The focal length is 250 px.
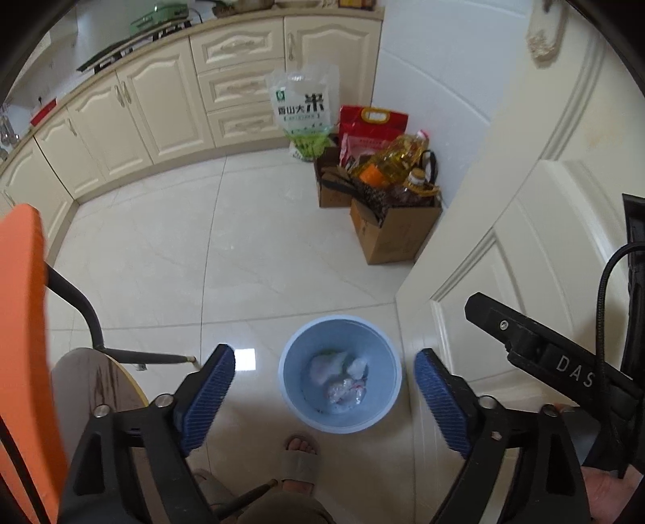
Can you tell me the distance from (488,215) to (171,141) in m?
1.48

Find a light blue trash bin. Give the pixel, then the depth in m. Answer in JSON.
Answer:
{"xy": [292, 396], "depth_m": 0.519}

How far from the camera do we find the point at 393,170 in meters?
0.73

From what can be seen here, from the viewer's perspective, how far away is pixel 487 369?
37.8 centimetres

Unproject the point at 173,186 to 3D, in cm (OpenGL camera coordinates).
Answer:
(-84.4, 54.9, -116.5)

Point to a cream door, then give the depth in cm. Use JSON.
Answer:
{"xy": [523, 202], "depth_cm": 25.8}

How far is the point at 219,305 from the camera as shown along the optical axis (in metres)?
0.86

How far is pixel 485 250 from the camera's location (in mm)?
371

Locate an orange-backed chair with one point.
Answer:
(24, 322)

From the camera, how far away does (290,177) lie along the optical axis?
1.18 meters

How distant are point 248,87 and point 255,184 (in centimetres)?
51.0

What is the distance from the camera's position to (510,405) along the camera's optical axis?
11.88 inches

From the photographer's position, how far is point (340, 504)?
55.9 centimetres

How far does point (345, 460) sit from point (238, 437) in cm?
33.6

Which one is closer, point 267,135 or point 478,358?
point 478,358

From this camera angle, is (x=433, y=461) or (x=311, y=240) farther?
(x=311, y=240)

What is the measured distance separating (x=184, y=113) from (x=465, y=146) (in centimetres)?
126.2

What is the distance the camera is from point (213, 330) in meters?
0.82

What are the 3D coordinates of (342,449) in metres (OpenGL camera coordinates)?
(0.051, -0.492, -0.651)

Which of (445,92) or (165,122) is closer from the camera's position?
(445,92)
